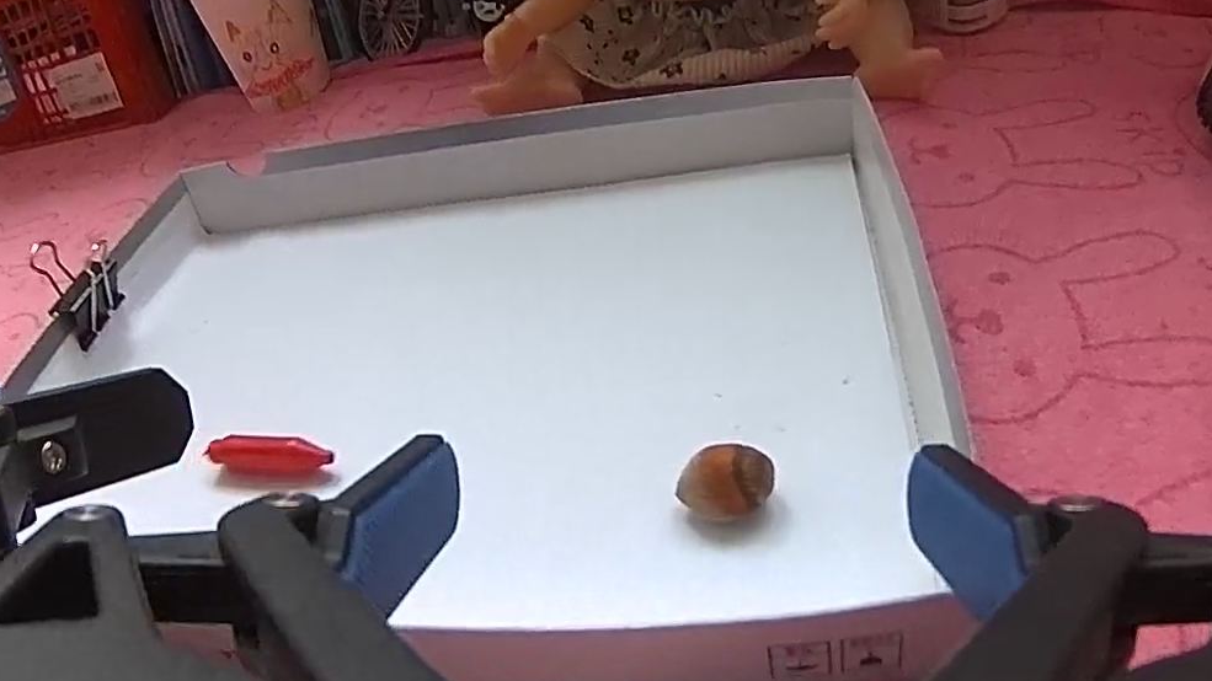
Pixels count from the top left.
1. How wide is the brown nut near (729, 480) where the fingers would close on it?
0.9 in
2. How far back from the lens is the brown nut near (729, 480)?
8.4 in
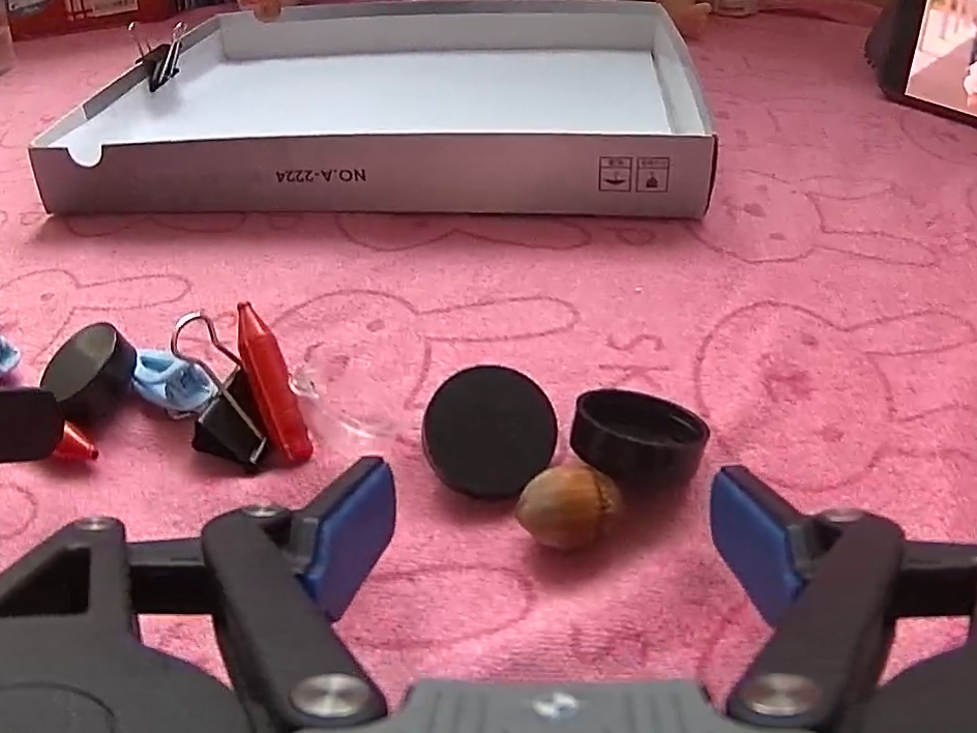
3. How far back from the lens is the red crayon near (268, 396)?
7.6 in
